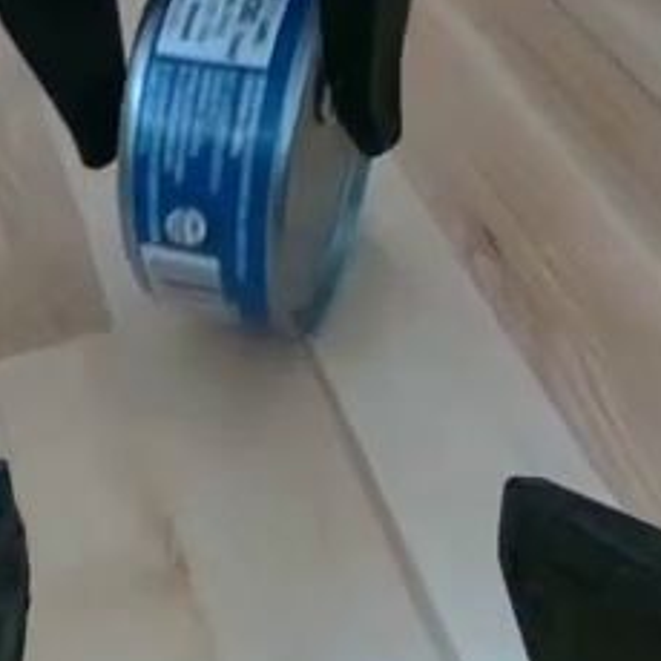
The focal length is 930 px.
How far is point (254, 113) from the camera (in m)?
0.160
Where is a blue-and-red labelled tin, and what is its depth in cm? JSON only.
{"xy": [242, 162], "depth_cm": 16.2}
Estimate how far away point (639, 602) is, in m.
0.078
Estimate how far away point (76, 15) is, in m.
0.188
